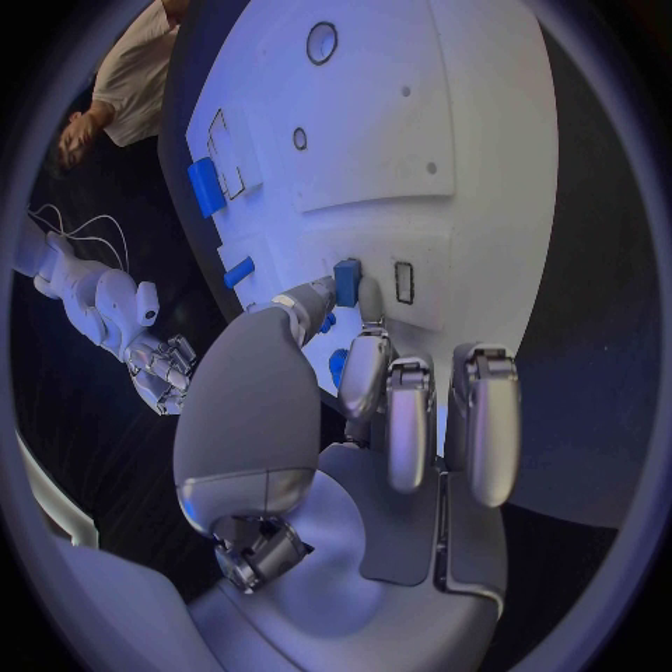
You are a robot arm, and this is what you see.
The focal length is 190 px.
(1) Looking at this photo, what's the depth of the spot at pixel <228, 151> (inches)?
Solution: 4.8 in
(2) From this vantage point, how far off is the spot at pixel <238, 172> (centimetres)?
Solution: 12.6 cm
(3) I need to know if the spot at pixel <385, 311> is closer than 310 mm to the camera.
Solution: yes
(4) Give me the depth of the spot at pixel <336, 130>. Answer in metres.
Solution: 0.082 m
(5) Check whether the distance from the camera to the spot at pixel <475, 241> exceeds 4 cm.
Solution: yes
